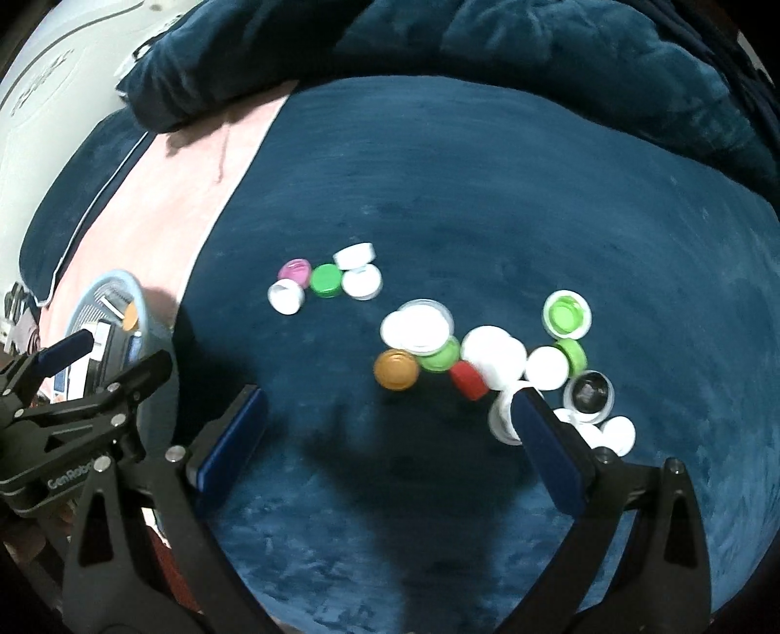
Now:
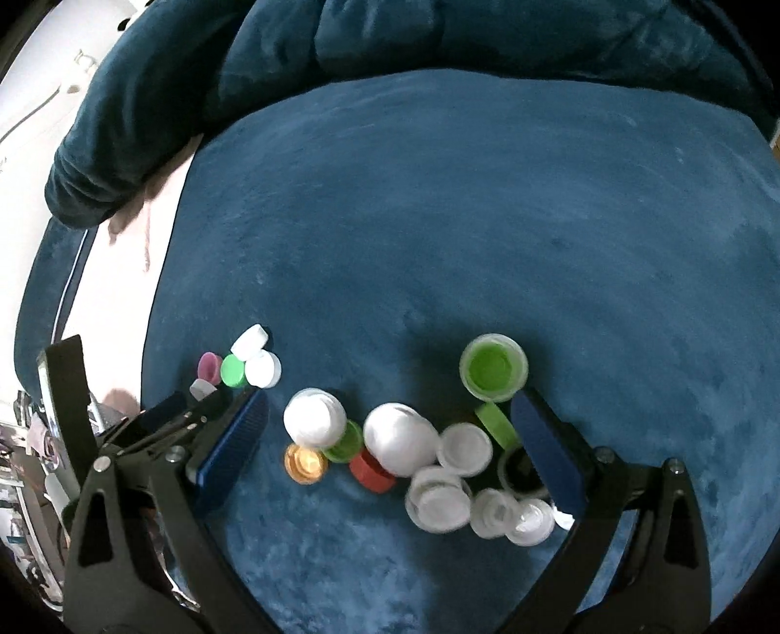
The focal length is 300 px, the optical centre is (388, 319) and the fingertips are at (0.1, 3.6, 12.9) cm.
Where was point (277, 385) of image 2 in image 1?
[375, 299]
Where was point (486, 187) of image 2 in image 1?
[570, 195]
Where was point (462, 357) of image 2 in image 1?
[546, 302]
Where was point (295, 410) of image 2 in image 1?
[400, 318]
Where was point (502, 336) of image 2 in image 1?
[576, 294]
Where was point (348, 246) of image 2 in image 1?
[457, 205]
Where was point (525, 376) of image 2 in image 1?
[588, 327]
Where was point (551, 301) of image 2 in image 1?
[607, 284]
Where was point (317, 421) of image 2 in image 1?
[426, 328]
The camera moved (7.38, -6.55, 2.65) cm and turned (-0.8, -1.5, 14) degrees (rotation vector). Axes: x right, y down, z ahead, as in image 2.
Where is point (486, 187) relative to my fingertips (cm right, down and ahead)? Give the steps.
Same point in image 1: (570, 195)
Lens distortion: too large to triangulate
Depth by eye ≈ 20.2 cm
Right of the camera ≈ 7.3 cm
Down from the camera ≈ -10.0 cm
Offset = (right, down, depth) - fingertips = (7.3, -10.0, 20.2) - (0.1, 3.6, 12.9) = (7.2, -13.6, 7.3) cm
Would the fingertips close on that exact spot? no
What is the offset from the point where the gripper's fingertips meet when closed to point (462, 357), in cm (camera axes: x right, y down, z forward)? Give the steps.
Same point in image 1: (546, 302)
Lens distortion: too large to triangulate
Depth by eye ≈ 17.2 cm
Right of the camera = (x - centre x) × depth / focal length = (462 - 388) × 17.2 / 300 = 4.2 cm
Down from the camera = (y - centre y) × depth / focal length = (357 - 319) × 17.2 / 300 = 2.2 cm
Offset = (right, down, depth) - fingertips = (4.2, 2.2, 17.2) - (0.1, 3.6, 12.9) = (4.1, -1.4, 4.3) cm
Would the fingertips close on that exact spot? no
